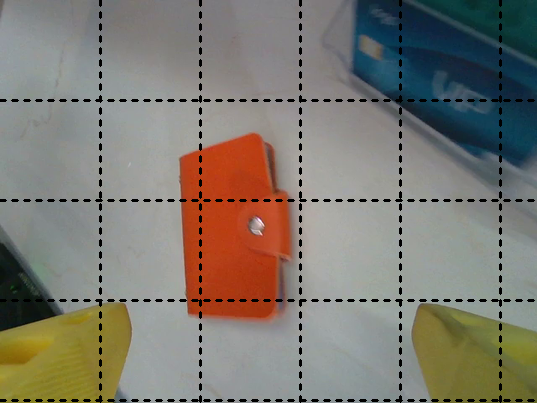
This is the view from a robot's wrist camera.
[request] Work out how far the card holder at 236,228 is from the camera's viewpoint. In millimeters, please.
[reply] 187 millimeters
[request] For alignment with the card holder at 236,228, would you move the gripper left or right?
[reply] left
